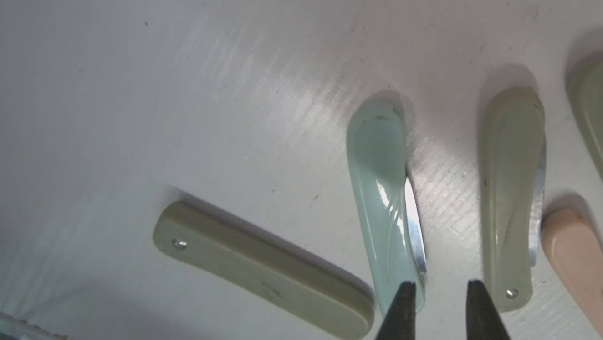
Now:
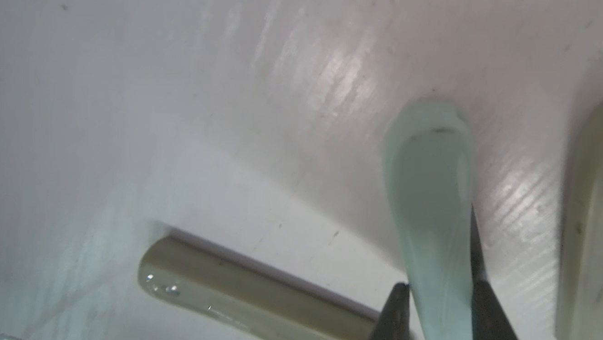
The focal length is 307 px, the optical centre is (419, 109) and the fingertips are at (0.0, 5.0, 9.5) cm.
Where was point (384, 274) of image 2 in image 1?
[351, 233]
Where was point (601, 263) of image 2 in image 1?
[503, 209]
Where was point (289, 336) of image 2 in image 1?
[272, 285]
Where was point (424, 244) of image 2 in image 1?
[372, 202]
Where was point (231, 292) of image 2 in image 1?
[229, 245]
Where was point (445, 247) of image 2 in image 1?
[387, 204]
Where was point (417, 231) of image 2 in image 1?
[367, 191]
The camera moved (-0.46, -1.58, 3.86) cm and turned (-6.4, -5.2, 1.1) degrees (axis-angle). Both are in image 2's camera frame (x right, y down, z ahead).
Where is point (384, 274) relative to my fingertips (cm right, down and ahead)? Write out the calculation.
Match in image 1: (351, 233)
Lens distortion: small
Corrected for the turn = (351, 233) rotated by (6.4, 5.2, -1.1) degrees = (384, 194)
Shift in y = 194 - 274 = -80 px
Pixels from centre = 194 - 109 = 85 px
Depth = (focal length · move down - pixels from centre · move ahead) / shift = (307 · (-1.58) - 85 · 3.86) / (-80) = (-485.06 - 328.1) / (-80) = -813.16 / (-80) = 10.2 cm
Right of the camera ≈ -1.2 cm
Down from the camera ≈ 5.1 cm
Offset = (right, down, depth) - fingertips = (-1.2, 5.1, 10.2) - (0.0, 5.0, 9.5) = (-1.2, 0.1, 0.7) cm
Between the fingers? maybe
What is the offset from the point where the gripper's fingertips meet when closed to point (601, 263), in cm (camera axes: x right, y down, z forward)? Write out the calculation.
Match in image 1: (503, 209)
Lens distortion: small
Corrected for the turn = (503, 209) rotated by (6.4, 5.2, -1.1) degrees = (532, 173)
Shift in y = 173 - 263 = -90 px
Pixels from centre = 173 - 109 = 64 px
Depth = (focal length · move down - pixels from centre · move ahead) / shift = (307 · (-1.58) - 64 · 3.86) / (-90) = (-485.06 - 247.04) / (-90) = -732.1 / (-90) = 8.1 cm
Right of the camera ≈ 4.8 cm
Down from the camera ≈ 3.8 cm
Offset = (right, down, depth) - fingertips = (4.8, 3.8, 8.1) - (0.0, 5.0, 9.5) = (4.8, -1.2, -1.4) cm
Between the fingers? maybe
